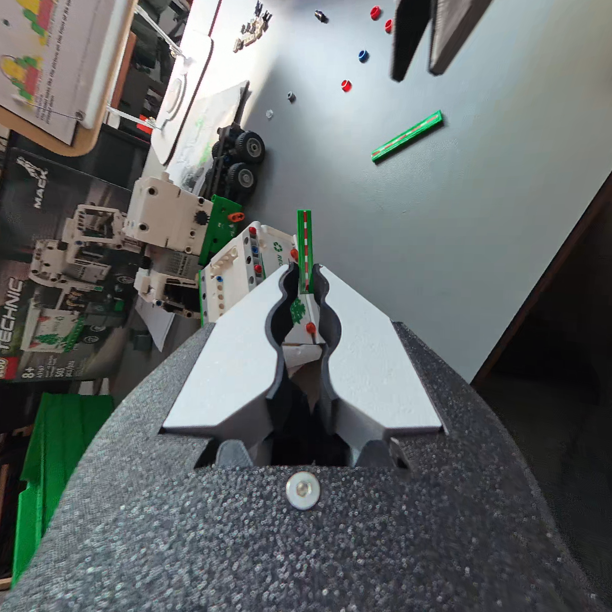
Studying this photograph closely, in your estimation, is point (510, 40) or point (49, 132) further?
point (49, 132)

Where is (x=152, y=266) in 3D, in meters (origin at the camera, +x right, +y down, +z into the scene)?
(-0.152, -0.040, 0.274)

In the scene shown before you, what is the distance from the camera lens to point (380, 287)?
0.18 m

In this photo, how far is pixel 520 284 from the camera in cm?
13.1

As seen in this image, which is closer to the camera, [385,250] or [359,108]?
[385,250]

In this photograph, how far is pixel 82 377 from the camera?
518 millimetres

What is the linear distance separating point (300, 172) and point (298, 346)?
165mm

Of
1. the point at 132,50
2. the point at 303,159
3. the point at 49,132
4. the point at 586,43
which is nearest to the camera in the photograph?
the point at 586,43

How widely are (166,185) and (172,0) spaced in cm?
445.1

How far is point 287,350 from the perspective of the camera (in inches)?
7.14

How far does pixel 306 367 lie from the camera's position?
0.718 ft

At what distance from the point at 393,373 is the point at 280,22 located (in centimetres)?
42.0

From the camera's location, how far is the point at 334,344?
99 millimetres

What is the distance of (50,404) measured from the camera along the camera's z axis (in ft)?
1.57

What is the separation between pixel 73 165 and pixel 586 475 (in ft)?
5.28

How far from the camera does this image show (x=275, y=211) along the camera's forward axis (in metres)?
0.27

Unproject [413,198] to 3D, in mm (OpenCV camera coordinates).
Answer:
(69, -69, 174)

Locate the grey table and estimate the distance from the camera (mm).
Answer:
(442, 254), 157 mm
